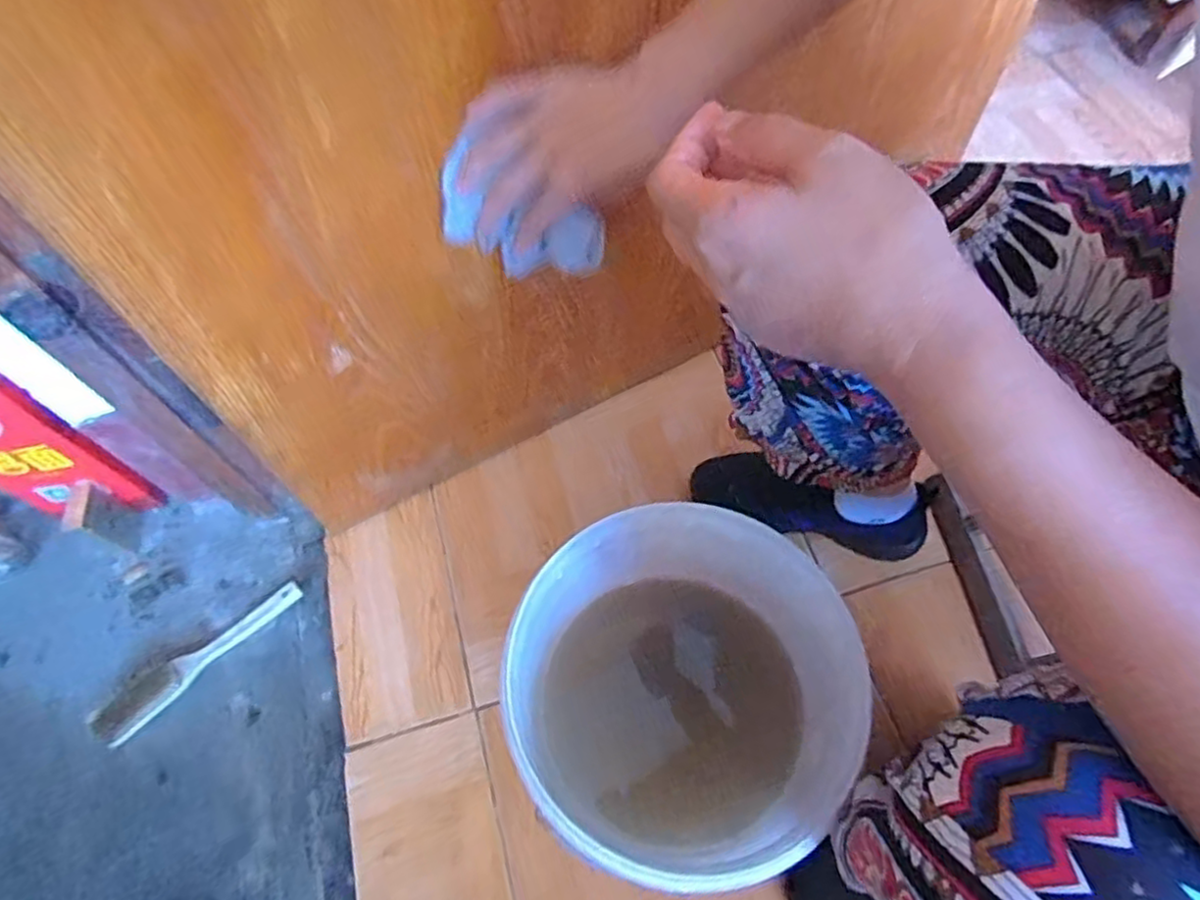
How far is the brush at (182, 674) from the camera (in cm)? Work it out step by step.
Edge pixels: (98, 740), (293, 580)
Real size parallel to the image plane: about 26.7 cm
Apparent size = sqrt((293 - 98)^2 + (740 - 580)^2) = 252 px
Focal length: about 670 px
Depth = focal length * real size / apparent size = 670 * 26.7 / 252 = 71.0 cm
